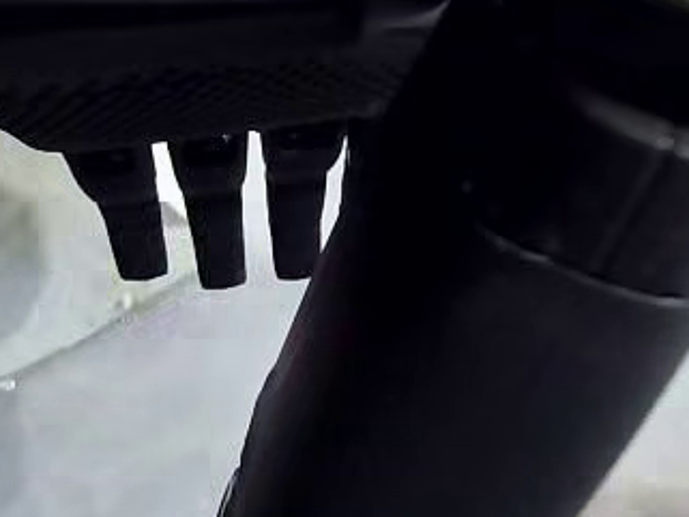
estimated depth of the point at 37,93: 0.078 meters
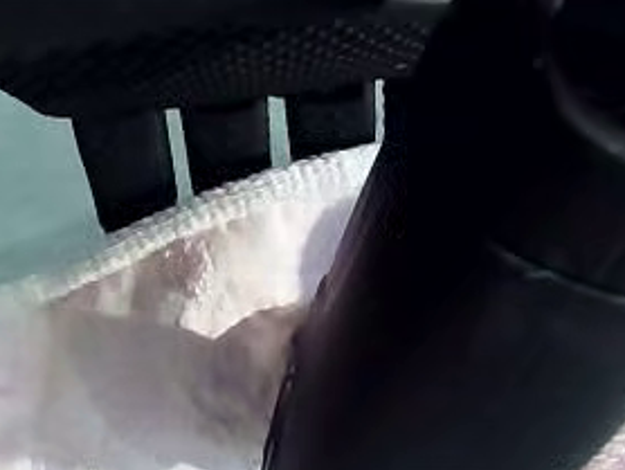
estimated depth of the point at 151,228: 0.119 meters
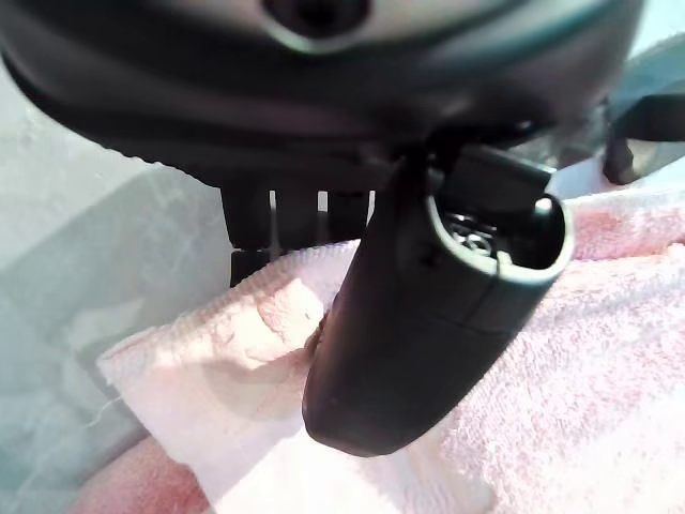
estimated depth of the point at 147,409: 0.121 meters
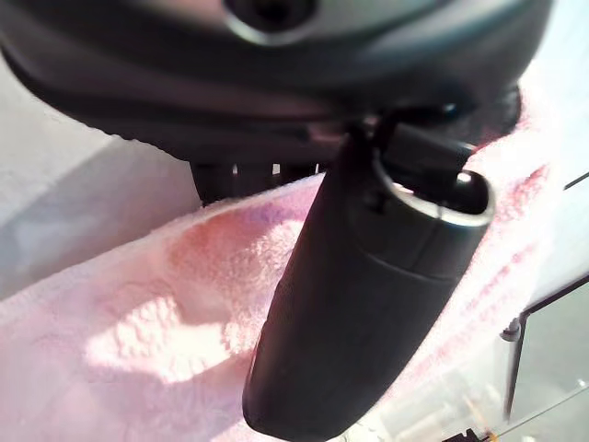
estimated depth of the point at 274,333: 0.080 meters
